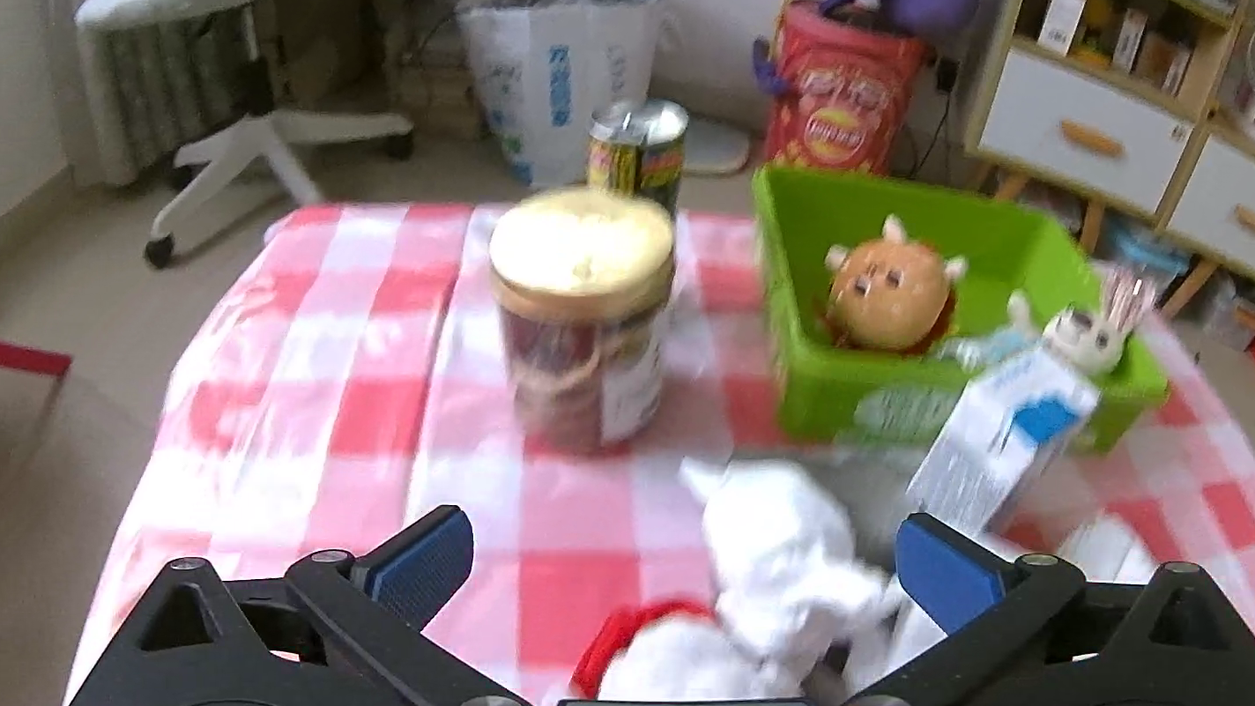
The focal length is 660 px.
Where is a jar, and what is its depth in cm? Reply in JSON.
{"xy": [580, 263], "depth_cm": 27.0}
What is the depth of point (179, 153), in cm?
100.9
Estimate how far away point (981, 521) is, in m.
0.25
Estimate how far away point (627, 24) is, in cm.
99.4
